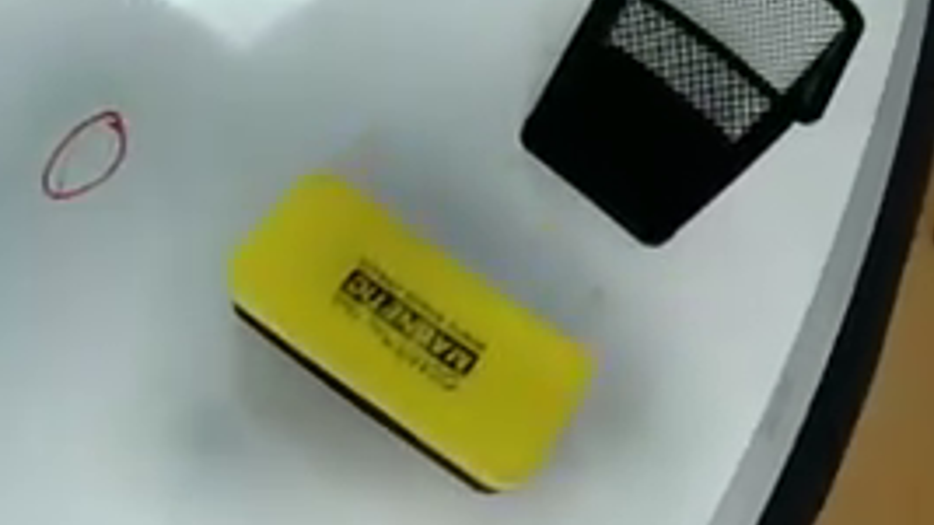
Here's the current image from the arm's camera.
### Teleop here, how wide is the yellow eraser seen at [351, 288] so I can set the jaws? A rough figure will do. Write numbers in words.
five centimetres

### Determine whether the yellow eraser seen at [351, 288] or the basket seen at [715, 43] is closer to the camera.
the basket

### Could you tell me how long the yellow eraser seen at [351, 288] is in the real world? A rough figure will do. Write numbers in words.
eleven centimetres

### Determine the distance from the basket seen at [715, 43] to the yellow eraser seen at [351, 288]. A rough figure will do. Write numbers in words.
thirteen centimetres

